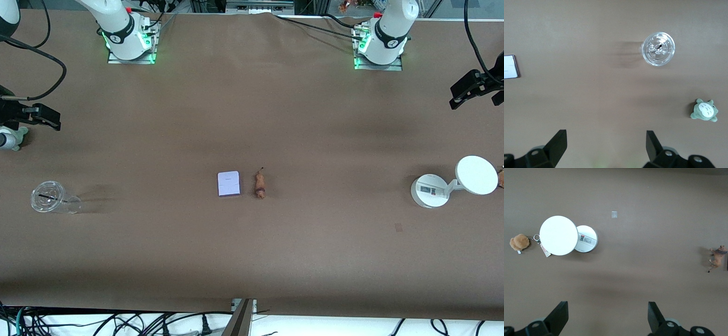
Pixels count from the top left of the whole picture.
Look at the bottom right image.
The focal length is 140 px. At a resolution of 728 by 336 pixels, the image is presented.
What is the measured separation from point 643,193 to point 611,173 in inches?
6.68

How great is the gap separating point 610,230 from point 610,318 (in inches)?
16.51

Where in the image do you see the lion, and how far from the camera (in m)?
[716, 259], 0.589 m

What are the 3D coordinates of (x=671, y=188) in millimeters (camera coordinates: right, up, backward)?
(241, 292, -602)

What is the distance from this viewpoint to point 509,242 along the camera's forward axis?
2.047ft

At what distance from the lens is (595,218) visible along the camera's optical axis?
614mm

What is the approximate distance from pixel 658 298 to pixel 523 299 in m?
0.651

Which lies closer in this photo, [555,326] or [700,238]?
[555,326]

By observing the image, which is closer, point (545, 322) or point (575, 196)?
point (545, 322)

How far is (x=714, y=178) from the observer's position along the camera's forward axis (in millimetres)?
597

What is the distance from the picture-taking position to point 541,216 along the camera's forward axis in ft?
2.015

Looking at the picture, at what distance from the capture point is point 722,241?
0.621 m

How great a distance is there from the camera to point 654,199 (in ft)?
1.989

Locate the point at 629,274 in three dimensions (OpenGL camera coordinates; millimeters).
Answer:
(58, -95, -636)

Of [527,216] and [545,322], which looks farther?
[527,216]

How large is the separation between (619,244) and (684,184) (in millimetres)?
393

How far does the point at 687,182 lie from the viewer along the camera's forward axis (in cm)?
59.9

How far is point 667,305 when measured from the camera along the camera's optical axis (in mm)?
648
